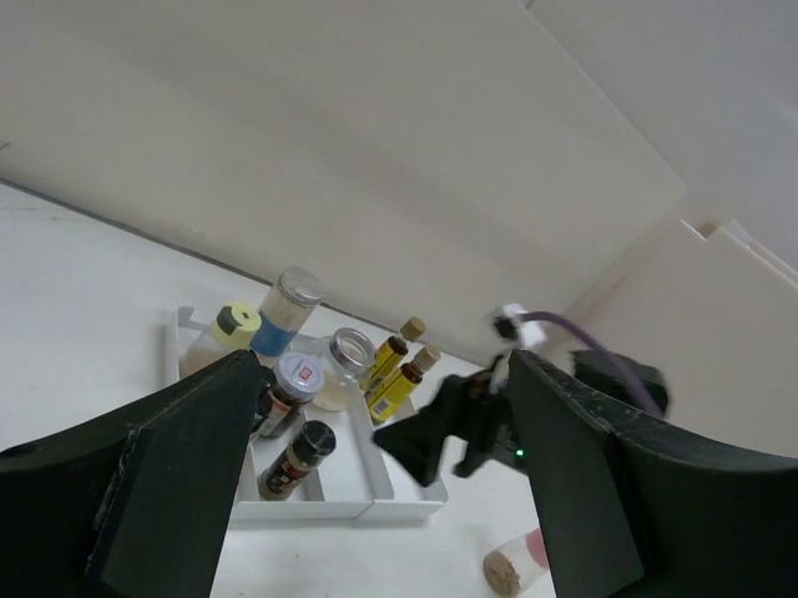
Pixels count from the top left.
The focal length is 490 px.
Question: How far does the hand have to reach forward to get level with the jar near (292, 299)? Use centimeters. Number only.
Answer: 29.0

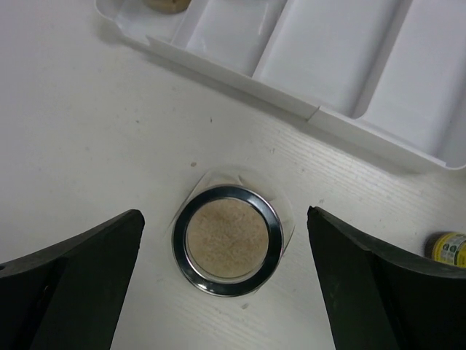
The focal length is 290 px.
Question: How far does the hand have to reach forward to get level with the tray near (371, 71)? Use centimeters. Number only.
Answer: 18.2

